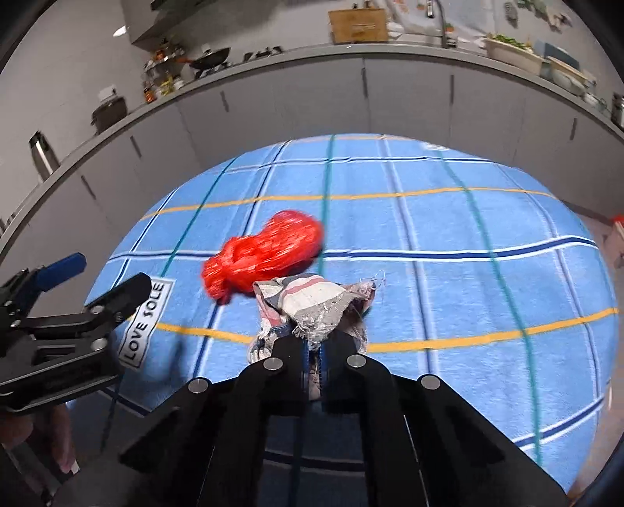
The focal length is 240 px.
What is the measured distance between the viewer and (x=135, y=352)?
16.0 cm

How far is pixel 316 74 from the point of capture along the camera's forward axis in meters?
0.963

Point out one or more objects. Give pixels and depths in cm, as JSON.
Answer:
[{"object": "red plastic bag", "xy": [265, 254], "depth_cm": 17.5}, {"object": "crumpled striped cloth", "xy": [312, 300], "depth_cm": 12.0}]

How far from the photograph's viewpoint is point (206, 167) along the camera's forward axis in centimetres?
165.8

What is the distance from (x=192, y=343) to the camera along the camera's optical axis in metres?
0.163

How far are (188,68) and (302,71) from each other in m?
1.395

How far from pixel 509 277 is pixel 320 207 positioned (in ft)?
0.643

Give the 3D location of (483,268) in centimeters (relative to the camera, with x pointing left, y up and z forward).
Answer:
(-14.5, -1.0, 16.2)

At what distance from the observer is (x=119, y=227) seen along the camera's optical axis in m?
1.084

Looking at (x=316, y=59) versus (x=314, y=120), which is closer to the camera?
(x=316, y=59)

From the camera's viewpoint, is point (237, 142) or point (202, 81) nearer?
point (202, 81)

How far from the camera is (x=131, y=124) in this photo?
977 millimetres

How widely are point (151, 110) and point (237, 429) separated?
1.726 metres

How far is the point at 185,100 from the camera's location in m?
1.225

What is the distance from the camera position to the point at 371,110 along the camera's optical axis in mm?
1039

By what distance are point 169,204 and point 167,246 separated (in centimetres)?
9.7

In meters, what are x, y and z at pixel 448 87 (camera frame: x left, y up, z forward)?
(-0.664, 0.806, 0.789)

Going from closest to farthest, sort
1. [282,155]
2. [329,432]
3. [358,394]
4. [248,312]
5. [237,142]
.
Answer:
1. [358,394]
2. [329,432]
3. [248,312]
4. [282,155]
5. [237,142]
